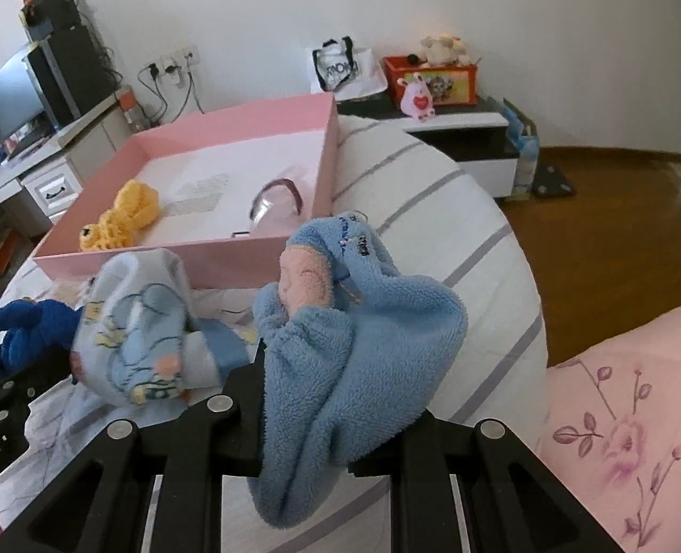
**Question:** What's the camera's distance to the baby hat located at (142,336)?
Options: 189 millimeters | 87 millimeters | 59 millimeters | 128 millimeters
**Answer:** 128 millimeters

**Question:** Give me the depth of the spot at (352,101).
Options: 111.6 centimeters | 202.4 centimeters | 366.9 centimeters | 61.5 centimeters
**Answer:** 111.6 centimeters

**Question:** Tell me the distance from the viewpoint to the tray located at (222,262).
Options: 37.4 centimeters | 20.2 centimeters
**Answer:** 20.2 centimeters

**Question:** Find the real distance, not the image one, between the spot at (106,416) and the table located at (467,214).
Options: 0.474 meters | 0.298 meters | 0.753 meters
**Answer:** 0.298 meters

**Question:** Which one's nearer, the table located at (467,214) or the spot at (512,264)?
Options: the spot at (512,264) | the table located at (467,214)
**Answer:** the spot at (512,264)

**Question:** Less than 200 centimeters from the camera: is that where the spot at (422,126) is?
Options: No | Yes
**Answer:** Yes

